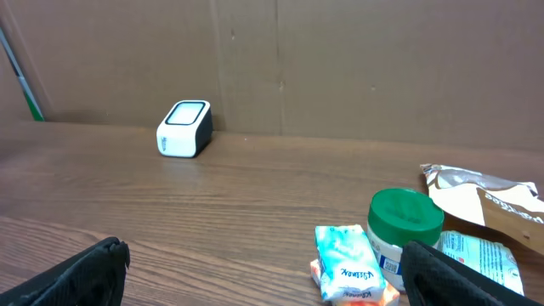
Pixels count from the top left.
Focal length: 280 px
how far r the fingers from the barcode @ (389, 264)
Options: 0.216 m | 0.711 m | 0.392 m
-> 0.216 m
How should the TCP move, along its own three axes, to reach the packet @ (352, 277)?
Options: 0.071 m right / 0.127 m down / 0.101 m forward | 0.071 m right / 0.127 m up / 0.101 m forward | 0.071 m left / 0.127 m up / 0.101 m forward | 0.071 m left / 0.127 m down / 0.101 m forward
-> 0.071 m right / 0.127 m down / 0.101 m forward
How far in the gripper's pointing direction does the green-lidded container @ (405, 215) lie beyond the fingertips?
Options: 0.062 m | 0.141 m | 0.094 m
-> 0.141 m
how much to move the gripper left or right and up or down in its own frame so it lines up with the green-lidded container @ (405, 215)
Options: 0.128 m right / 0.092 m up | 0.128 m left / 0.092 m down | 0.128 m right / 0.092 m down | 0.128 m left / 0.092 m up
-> 0.128 m right / 0.092 m down
